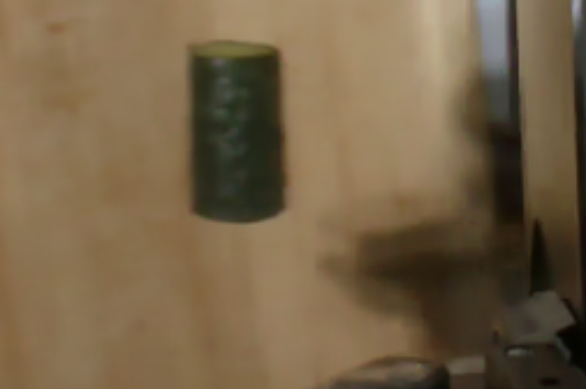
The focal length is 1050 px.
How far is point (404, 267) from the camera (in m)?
0.412
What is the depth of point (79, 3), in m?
0.397
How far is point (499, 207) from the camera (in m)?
0.412
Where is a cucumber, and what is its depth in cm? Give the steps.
Pixel: (235, 65)
Endpoints: (235, 42), (239, 220)
Size in pixels = √((239 - 235)² + (220 - 42)²) = 178 px
True size ≈ 6.5 cm
Depth = focal length × true size / size in pixels = 1050 × 6.5 / 178 = 38.3 cm
